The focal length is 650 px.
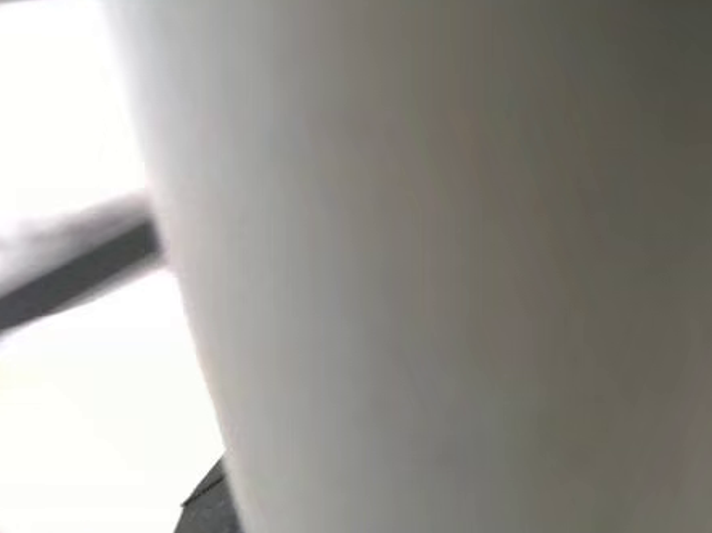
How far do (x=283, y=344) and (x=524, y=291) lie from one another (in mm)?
22

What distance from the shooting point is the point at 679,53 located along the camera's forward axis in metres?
0.041

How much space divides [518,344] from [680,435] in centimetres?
1.7

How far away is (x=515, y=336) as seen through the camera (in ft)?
0.164

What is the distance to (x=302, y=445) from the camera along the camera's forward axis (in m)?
0.061

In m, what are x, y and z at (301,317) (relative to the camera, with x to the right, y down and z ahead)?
(-0.005, 0.004, 0.055)

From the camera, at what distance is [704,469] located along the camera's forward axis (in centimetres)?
5.5

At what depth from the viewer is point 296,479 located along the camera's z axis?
0.063m

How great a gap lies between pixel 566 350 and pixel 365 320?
1.6 centimetres

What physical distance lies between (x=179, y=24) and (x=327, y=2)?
13 millimetres

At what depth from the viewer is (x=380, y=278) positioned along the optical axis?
5.1 centimetres

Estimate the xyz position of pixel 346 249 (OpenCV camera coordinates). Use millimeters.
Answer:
(-1, -1, 51)

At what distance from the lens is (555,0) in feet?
0.134

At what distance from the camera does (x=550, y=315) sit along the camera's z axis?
0.160 ft

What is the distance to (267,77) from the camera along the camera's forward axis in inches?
1.89

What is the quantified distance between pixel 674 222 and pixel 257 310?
3.5cm

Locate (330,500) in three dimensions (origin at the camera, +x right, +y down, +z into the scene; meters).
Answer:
(-0.002, 0.023, 0.062)

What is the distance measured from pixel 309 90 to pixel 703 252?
3.1 cm
